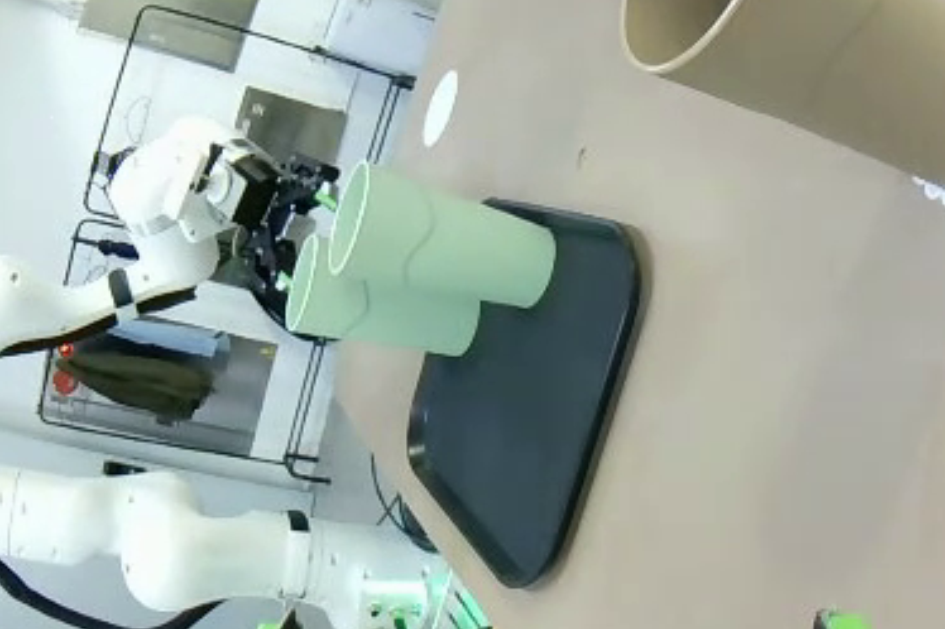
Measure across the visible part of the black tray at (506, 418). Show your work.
True size ≈ 26.4 cm
Edge pixels: (470, 538), (572, 213)
Size in pixels = √((572 - 470)² + (538 - 213)²) = 341 px
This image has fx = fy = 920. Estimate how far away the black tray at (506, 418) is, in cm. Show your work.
Distance from the camera = focal length · true size / size in pixels = 920 · 26.4 / 341 = 71.2 cm
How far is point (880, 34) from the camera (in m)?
0.283
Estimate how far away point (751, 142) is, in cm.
50.4
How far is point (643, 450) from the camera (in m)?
0.545
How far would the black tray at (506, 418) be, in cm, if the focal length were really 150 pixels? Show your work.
Distance from the camera = focal length · true size / size in pixels = 150 · 26.4 / 341 = 11.6 cm
